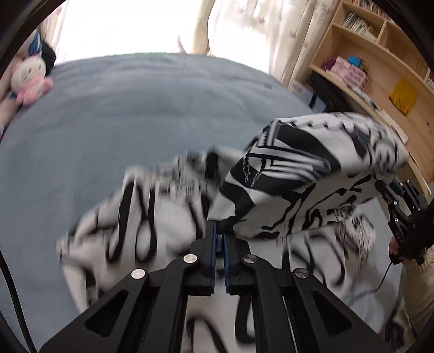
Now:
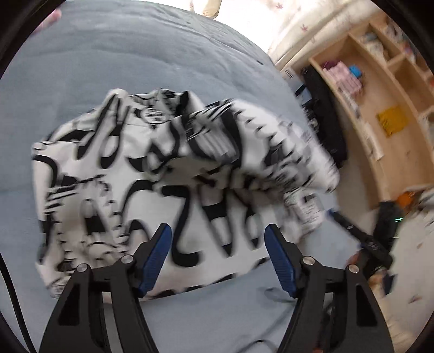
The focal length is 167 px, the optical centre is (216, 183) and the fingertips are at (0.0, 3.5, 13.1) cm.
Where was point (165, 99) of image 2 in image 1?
[190, 162]
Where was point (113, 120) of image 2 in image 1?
[139, 208]
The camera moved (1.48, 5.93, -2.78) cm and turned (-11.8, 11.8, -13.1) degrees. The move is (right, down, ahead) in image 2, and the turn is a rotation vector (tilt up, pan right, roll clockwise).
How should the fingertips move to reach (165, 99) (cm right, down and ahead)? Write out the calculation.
Same point in image 1: (190, 162)
Lens distortion: too large to triangulate
Depth ≈ 27.6 cm
Right of the camera ≈ -9.8 cm
Down from the camera ≈ -16.0 cm
From the fingertips = (right, down, depth) − fingertips = (-9.8, -16.0, 27.6) − (0.0, 3.5, 13.1) = (-9.8, -19.5, 14.5) cm
Would the fingertips close on that exact spot? no
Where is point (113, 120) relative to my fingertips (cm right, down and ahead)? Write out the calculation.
Same point in image 1: (139, 208)
Lens distortion: too large to triangulate
Depth ≈ 20.3 cm
Right of the camera ≈ -15.6 cm
Down from the camera ≈ -9.6 cm
From the fingertips = (right, down, depth) − fingertips = (-15.6, -9.6, 20.3) − (0.0, 3.5, 13.1) = (-15.6, -13.1, 7.2) cm
Would the fingertips close on that exact spot? no
